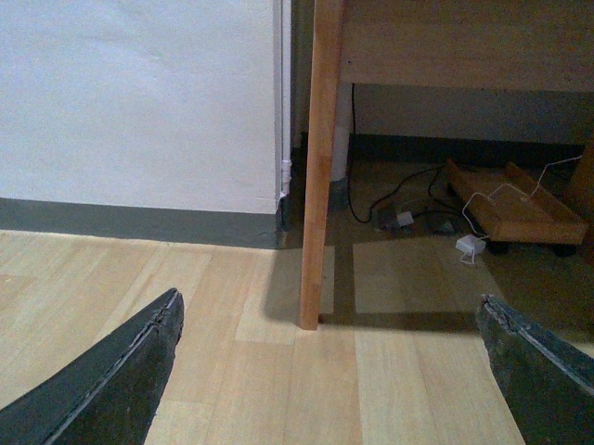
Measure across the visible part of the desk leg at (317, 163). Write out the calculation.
Physical size ≈ 3.7 cm
Endpoints: (307, 163), (331, 165)
Apparent size = sqrt((331 - 307)^2 + (165 - 163)^2) = 24 px
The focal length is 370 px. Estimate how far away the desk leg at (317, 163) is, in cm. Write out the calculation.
Depth = focal length * physical size / apparent size = 370 * 3.7 / 24 = 57.0 cm
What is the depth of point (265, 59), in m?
0.766
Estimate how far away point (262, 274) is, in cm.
92.9
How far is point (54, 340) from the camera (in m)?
0.729
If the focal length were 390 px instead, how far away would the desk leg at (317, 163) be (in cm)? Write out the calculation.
Depth = focal length * physical size / apparent size = 390 * 3.7 / 24 = 60.1 cm
